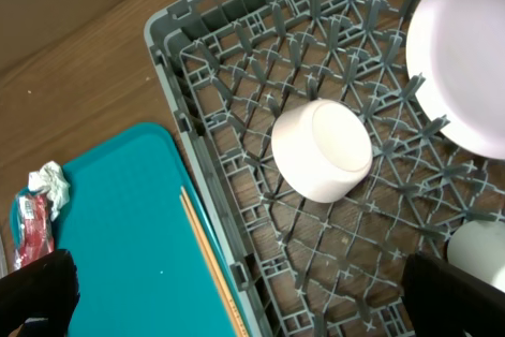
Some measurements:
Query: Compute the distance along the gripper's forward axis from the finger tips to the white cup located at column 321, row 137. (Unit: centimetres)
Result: 25.7 centimetres
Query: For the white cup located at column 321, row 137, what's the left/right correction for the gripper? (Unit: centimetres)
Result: right: 8.1 centimetres
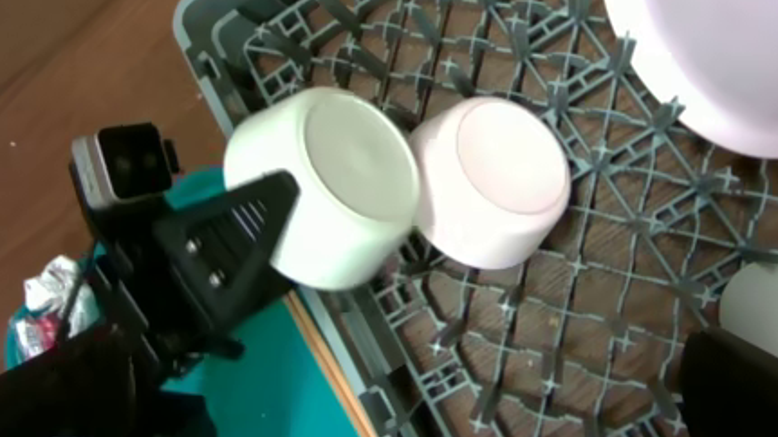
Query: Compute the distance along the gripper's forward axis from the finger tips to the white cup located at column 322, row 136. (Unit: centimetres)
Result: 21.6 centimetres
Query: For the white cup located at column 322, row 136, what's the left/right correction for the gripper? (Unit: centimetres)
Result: left: 4.7 centimetres
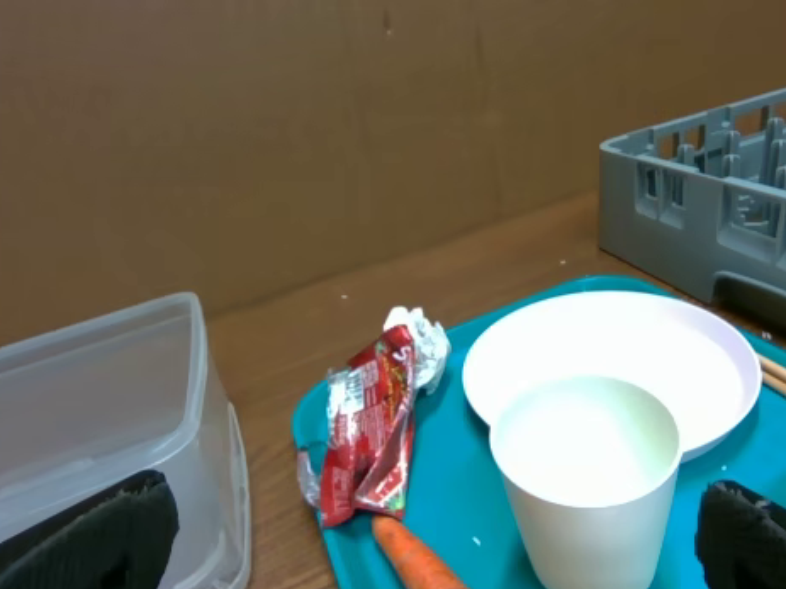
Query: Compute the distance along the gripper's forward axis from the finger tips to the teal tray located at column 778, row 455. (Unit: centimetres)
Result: 16.5 centimetres
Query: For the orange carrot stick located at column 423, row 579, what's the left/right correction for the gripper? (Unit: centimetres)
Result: left: 0.6 centimetres
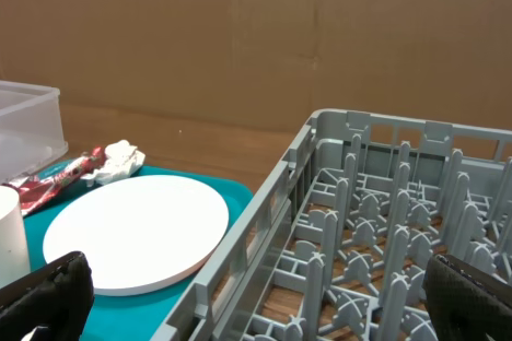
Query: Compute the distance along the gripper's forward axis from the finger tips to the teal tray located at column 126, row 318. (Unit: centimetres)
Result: 13.6 centimetres
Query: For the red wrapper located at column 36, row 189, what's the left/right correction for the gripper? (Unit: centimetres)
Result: left: 27.3 centimetres
